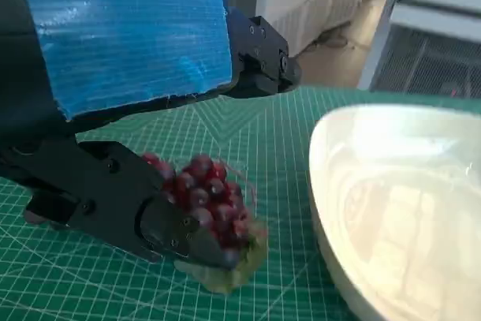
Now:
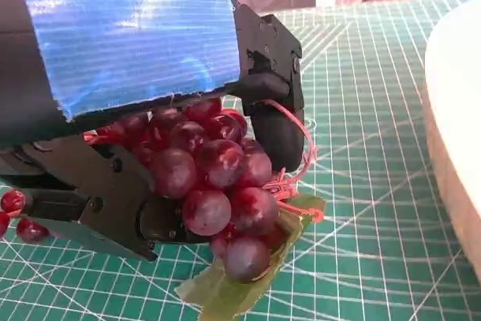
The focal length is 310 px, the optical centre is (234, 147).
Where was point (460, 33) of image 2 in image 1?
[332, 126]
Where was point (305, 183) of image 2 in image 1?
hidden
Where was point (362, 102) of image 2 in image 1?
[278, 156]
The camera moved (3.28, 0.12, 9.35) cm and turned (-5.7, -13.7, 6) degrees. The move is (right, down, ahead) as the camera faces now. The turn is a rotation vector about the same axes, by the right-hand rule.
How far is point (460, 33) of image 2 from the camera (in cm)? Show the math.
Same point in image 1: (332, 126)
Lens distortion: small
Corrected for the turn = (332, 126) rotated by (5.7, 13.7, -6) degrees = (419, 75)
Shift in y = 75 - 33 = 42 px
Pixels from centre = 75 - 147 = -72 px
Depth = (focal length * move down - pixels from centre * move ahead) / shift = (310 * 0.12 - (-72) * 9.35) / 42 = (37.2 - (-673.2)) / 42 = 710.4 / 42 = 16.9 cm
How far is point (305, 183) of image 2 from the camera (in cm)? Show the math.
Same point in image 1: hidden, so can't triangulate
Depth by eye ≈ 17.6 cm
